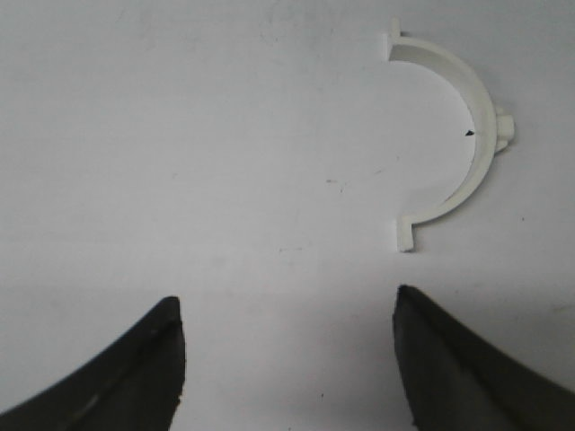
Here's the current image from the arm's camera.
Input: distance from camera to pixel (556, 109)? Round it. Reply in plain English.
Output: Around 30 centimeters.
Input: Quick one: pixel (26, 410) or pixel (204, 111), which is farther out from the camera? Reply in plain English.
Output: Pixel (204, 111), it's more distant.
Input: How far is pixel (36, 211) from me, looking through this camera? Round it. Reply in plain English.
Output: It's 31 centimeters away.
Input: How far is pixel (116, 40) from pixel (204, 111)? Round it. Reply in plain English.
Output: About 9 centimeters.
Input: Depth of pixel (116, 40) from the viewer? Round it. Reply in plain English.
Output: Roughly 33 centimeters.
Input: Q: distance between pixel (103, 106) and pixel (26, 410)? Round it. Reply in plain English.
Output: Looks like 29 centimeters.
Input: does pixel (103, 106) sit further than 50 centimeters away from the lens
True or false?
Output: false
